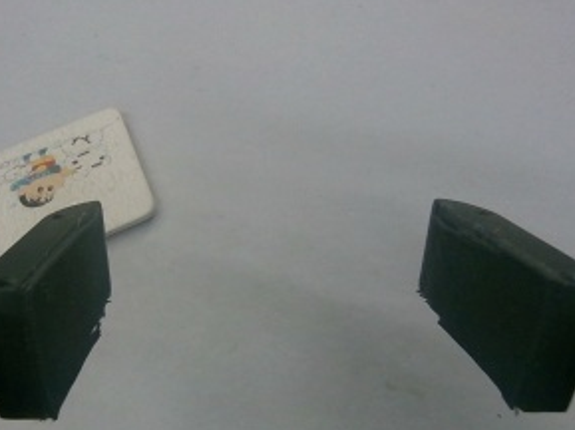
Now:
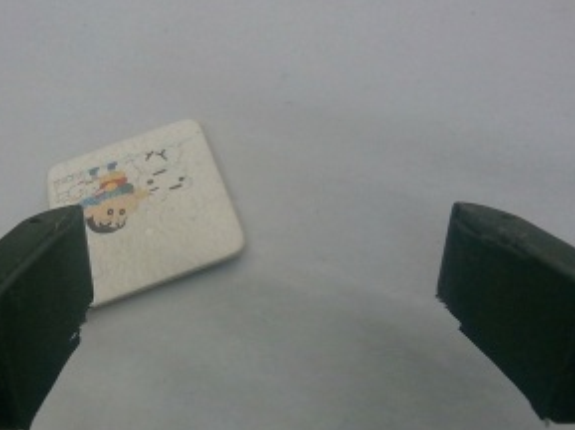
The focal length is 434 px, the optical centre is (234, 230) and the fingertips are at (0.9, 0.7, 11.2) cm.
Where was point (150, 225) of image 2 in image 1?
[74, 198]
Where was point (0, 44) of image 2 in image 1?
out of view
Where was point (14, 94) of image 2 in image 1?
out of view
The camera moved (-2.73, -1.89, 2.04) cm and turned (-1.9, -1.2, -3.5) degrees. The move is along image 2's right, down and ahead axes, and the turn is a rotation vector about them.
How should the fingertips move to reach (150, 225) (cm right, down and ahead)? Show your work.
In image 1: (74, 198)
Lens distortion: small
Corrected for the turn = (74, 198) rotated by (1.9, 1.2, 3.5) degrees = (86, 174)
Parallax in x = 86 - 150 = -64 px
Pixels from centre = 86 - 234 = -148 px
Depth = (focal length * move right - pixels from centre * move ahead) / parallax = (434 * (-2.73) - (-148) * 2.04) / (-64) = (-1184.82 - (-301.92)) / (-64) = -882.9 / (-64) = 13.8 cm
Right of the camera = (x - centre x) * depth / focal length = (150 - 234) * 13.8 / 434 = -2.7 cm
Down from the camera = (y - centre y) * depth / focal length = (225 - 230) * 13.8 / 434 = -0.2 cm
From the fingertips = (right, down, depth) - fingertips = (-2.7, -0.2, 13.8) - (0.9, 0.7, 11.2) = (-3.6, -0.9, 2.6) cm
Would closing now pinch that exact spot? no
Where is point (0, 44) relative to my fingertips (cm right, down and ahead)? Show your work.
In image 1: out of view, so can't triangulate
Depth ≈ 19.6 cm
Right of the camera = (x - centre x) * depth / focal length = (0 - 234) * 19.6 / 434 = -10.6 cm
Down from the camera = (y - centre y) * depth / focal length = (44 - 230) * 19.6 / 434 = -8.4 cm
From the fingertips = (right, down, depth) - fingertips = (-10.6, -8.4, 19.6) - (0.9, 0.7, 11.2) = (-11.5, -9.1, 8.4) cm
Would closing now pinch that exact spot? no
